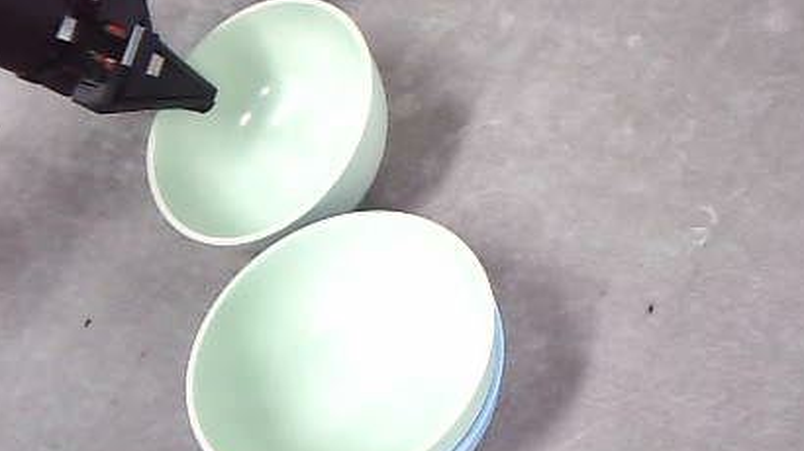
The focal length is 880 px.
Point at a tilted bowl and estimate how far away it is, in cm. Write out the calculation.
Pixel: (277, 110)
Opposite edges: (148, 163), (380, 78)
Apparent size = √((380 − 148)² + (163 − 78)²) = 247 px
Physical size ≈ 12.8 cm
Distance = focal length × physical size ÷ apparent size = 880 × 12.8 ÷ 247 = 45.6 cm
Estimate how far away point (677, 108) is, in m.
0.462
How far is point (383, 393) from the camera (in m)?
0.415
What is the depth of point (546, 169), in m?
0.465
